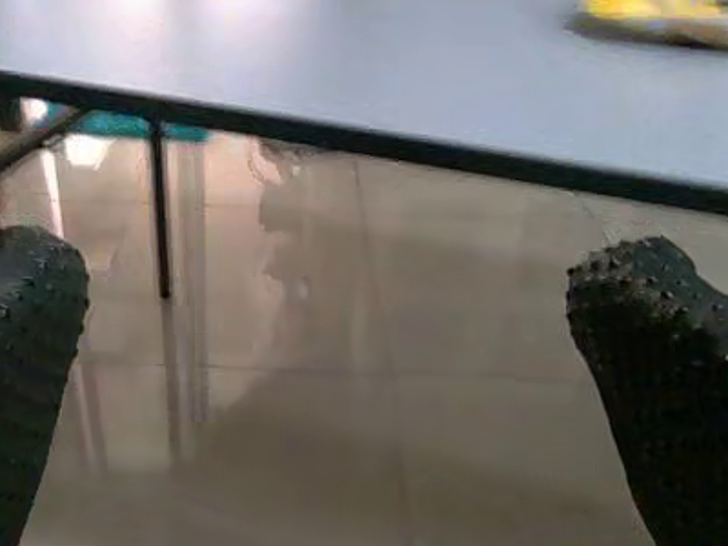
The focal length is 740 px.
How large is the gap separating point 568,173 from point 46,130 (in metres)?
0.670

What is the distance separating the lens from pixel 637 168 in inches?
14.86

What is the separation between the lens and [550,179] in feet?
1.261

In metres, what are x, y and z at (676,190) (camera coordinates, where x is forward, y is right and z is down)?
(0.372, 0.150, -0.041)

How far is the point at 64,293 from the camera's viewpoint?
0.086 metres

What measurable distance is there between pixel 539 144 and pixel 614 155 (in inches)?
1.45

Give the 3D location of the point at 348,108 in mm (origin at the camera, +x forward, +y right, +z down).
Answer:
(416, -9, -94)

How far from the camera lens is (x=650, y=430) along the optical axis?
84 millimetres

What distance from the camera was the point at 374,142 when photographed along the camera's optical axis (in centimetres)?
39.8

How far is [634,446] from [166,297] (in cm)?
130.8

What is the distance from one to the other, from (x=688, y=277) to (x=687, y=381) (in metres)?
0.015

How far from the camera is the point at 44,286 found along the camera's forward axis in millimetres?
79

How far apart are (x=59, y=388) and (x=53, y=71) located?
1.336 feet

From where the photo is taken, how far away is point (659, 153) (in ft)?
1.293

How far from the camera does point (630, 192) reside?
378 mm

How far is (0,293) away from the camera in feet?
0.236

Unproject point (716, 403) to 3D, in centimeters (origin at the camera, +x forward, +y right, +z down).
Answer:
(7.5, 3.3, 1.2)
